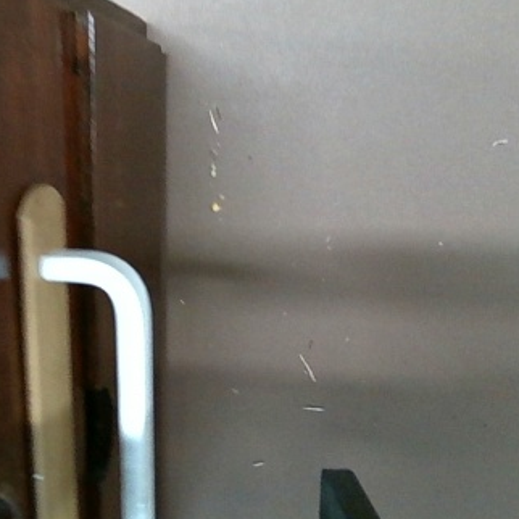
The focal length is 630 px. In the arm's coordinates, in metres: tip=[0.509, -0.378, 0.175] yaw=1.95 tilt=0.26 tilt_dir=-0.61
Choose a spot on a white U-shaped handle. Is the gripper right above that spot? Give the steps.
White U-shaped handle: at (132, 402)
Spot straight below the gripper: (232, 285)
Gap right in the image ≈ -0.010 m
Gap up in the image ≈ 0.008 m (measured in the arm's xy plane; from this camera angle, the point appears below the landing spot)
Image right, in the arm's axes = (cos(yaw), sin(yaw)) = (cos(1.95), sin(1.95)) = (-0.370, 0.929)
Image up, in the arm's axes = (-sin(yaw), cos(yaw)) = (-0.929, -0.370)
Move = gap right × image right + gap up × image up = -0.010 × (-0.370, 0.929) + 0.008 × (-0.929, -0.370) = (-0.004, -0.012) m
Goal = tip + move = (0.509, -0.378) + (-0.004, -0.012) = (0.505, -0.390) m
Distance to move = √((-0.004)² + (-0.012)²) = 0.013 m
Lined up (within 0.02 m)? 0.013 < 0.02, so yes
